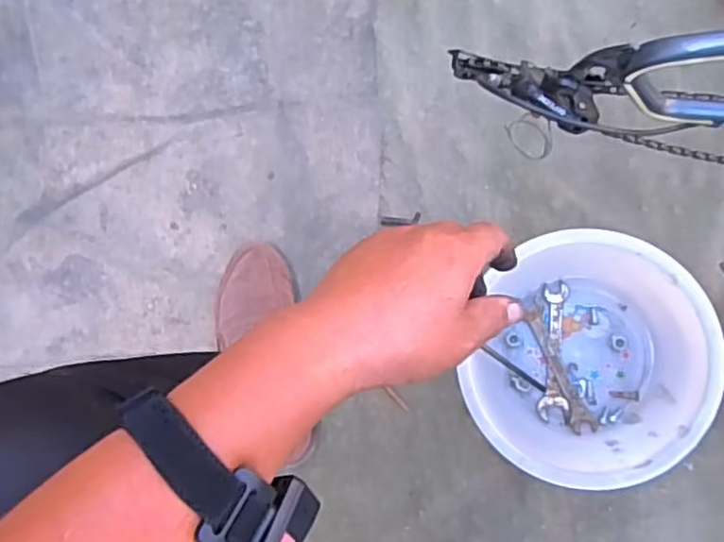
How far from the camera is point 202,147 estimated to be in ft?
2.748

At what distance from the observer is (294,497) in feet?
1.125

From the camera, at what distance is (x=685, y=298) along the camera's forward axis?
65.8cm

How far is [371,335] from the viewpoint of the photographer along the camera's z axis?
313 millimetres

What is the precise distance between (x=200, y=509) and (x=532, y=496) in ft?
1.727

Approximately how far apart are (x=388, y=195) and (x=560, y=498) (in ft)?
1.275

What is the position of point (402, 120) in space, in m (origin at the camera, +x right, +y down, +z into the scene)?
(0.048, -0.180, 0.800)

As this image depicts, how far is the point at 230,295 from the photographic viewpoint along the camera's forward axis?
2.564 feet

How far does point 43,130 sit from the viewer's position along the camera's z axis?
2.850ft

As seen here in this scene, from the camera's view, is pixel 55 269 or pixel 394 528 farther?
pixel 55 269

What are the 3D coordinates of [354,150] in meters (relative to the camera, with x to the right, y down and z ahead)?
(-0.009, -0.145, 0.808)

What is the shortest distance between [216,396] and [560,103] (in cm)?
38.4

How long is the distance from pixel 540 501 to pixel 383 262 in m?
0.490

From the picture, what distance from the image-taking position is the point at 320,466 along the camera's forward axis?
0.783 metres

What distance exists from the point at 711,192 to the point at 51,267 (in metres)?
0.794

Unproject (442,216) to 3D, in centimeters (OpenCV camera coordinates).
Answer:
(9.5, -6.4, 78.4)

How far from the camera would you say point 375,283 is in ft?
1.076

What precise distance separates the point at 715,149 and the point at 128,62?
2.336 feet

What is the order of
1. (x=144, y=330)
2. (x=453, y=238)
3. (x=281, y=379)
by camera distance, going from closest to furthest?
1. (x=281, y=379)
2. (x=453, y=238)
3. (x=144, y=330)

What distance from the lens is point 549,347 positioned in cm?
73.3

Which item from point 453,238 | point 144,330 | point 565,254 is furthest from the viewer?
point 144,330

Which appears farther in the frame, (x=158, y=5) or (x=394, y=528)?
(x=158, y=5)

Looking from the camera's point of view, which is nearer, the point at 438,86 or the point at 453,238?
the point at 453,238
